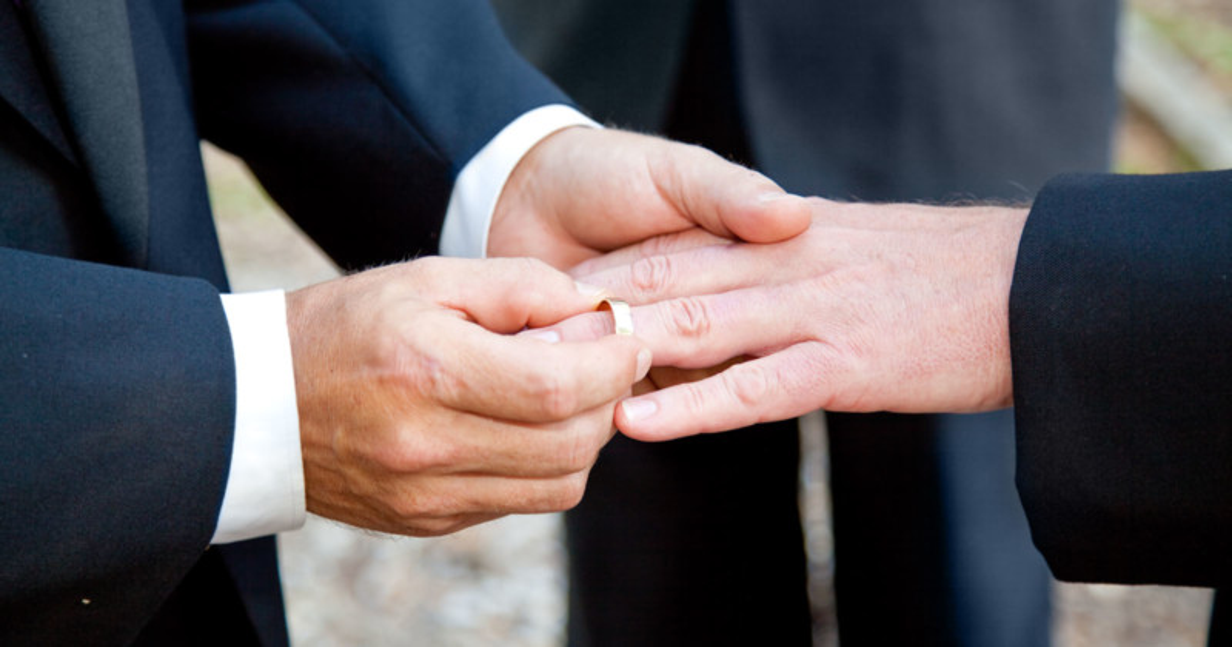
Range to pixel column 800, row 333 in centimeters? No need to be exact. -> 67
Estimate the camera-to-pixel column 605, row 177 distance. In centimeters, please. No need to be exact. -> 71
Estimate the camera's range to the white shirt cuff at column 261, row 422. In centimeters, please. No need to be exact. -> 58
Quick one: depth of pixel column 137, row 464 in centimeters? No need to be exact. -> 56
